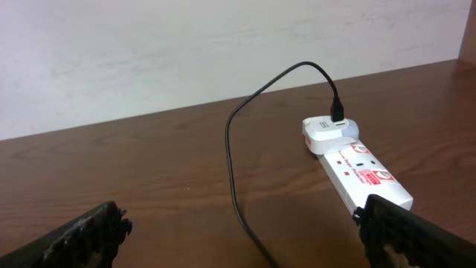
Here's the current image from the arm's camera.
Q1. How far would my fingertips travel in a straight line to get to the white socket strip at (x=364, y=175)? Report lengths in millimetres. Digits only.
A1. 245

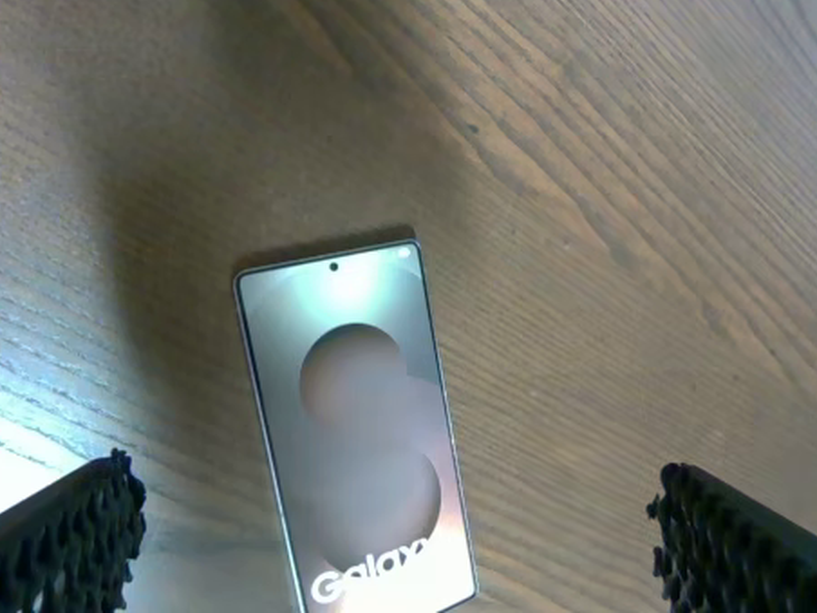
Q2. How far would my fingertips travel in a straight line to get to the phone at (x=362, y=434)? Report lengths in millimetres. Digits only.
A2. 148

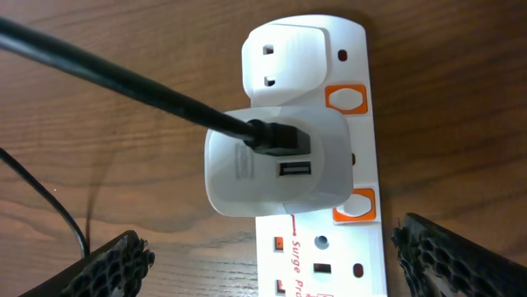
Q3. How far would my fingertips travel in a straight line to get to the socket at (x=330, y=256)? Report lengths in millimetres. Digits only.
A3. 59

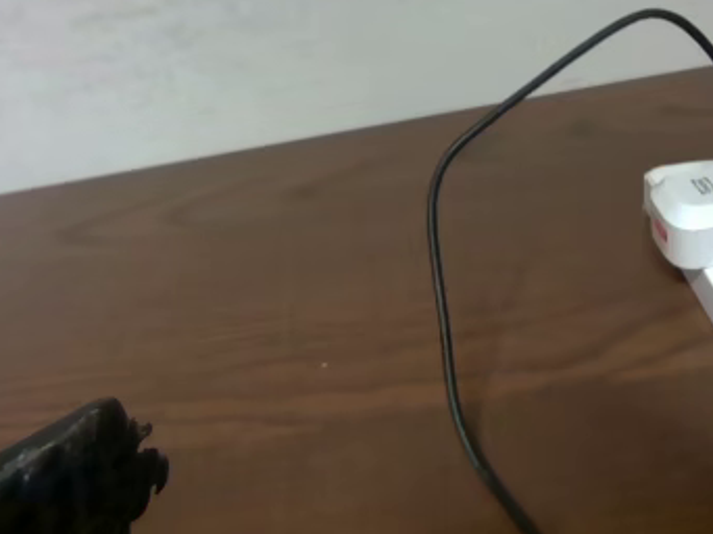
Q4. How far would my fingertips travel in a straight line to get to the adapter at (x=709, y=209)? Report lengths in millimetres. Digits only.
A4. 263

